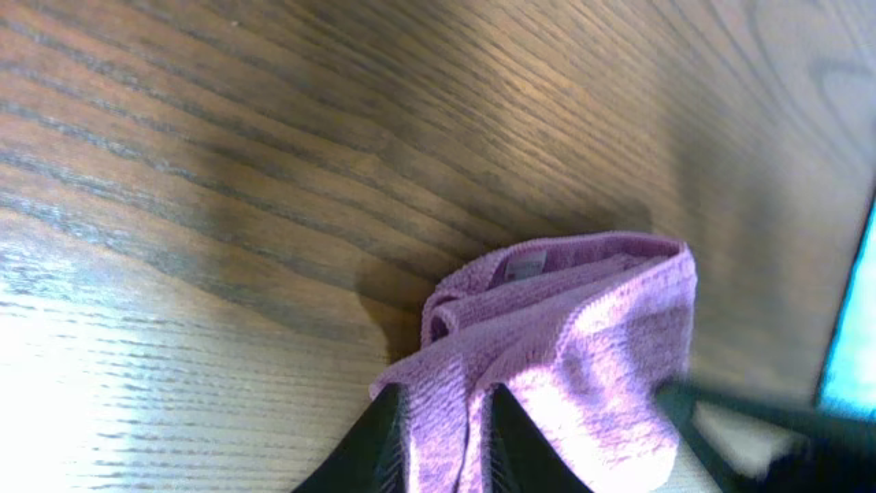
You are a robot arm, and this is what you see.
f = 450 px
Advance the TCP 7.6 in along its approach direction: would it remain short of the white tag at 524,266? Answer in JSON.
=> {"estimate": false}
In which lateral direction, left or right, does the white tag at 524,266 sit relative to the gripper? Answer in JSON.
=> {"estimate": "right"}
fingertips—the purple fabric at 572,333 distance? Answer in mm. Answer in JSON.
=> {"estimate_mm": 79}
